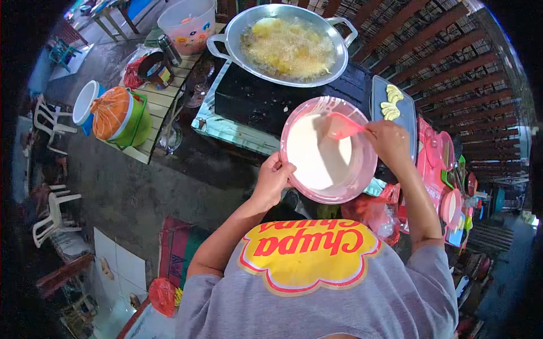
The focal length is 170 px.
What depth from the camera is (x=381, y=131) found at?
27.8 centimetres

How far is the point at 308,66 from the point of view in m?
0.377

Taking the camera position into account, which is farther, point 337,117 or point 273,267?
point 337,117

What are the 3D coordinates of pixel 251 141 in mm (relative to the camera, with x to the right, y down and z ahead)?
(-83, -107, 524)

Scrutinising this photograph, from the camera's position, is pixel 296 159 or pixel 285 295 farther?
pixel 296 159

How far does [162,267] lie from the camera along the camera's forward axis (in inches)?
43.22

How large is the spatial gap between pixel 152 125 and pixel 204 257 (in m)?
0.725

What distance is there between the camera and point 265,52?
361 millimetres

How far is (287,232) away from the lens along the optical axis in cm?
25.5

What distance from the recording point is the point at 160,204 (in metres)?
1.086

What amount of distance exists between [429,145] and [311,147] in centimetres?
73.8

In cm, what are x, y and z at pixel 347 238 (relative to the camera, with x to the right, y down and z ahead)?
(10.2, 9.1, 23.0)

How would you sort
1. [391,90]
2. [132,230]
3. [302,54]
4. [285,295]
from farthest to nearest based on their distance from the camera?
[132,230], [391,90], [302,54], [285,295]

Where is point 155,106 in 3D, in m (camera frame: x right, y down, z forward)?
(-0.606, -0.344, 0.654)

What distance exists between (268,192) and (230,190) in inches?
38.19

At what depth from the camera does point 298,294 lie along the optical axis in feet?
0.522

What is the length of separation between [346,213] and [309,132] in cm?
53.8

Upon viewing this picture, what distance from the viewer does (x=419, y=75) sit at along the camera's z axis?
0.843 meters

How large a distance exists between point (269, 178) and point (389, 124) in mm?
254

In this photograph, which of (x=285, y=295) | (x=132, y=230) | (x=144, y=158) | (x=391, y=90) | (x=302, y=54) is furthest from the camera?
(x=132, y=230)

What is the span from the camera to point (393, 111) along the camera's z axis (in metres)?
0.433

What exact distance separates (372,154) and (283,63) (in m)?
0.319
